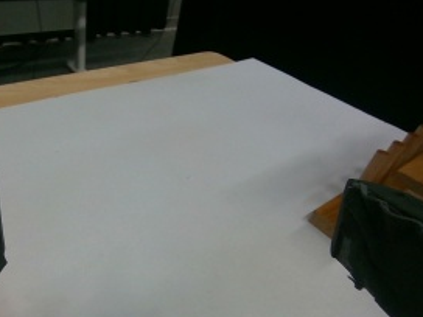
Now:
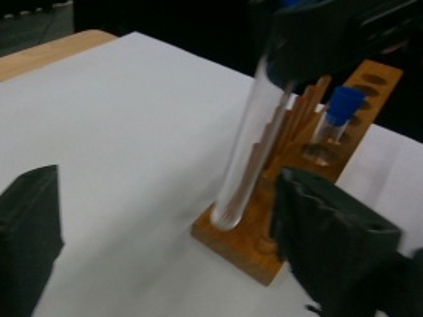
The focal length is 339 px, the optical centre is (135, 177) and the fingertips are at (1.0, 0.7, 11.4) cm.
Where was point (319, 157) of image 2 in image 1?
out of view
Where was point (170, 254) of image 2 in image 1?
[286, 237]
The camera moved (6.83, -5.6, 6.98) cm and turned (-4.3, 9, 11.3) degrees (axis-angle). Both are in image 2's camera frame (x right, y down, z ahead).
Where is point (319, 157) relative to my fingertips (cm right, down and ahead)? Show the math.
Match in image 1: out of view, so can't triangulate
Estimated depth ≈ 21.2 cm
Right of the camera = (x - centre x) × depth / focal length = (319 - 135) × 21.2 / 339 = 11.5 cm
Down from the camera = (y - centre y) × depth / focal length = (157 - 177) × 21.2 / 339 = -1.3 cm
From the fingertips = (right, down, depth) - fingertips = (11.5, -1.3, 21.2) - (1.0, 0.7, 11.4) = (10.5, -2.0, 9.8) cm
Would closing now pinch that exact spot? no
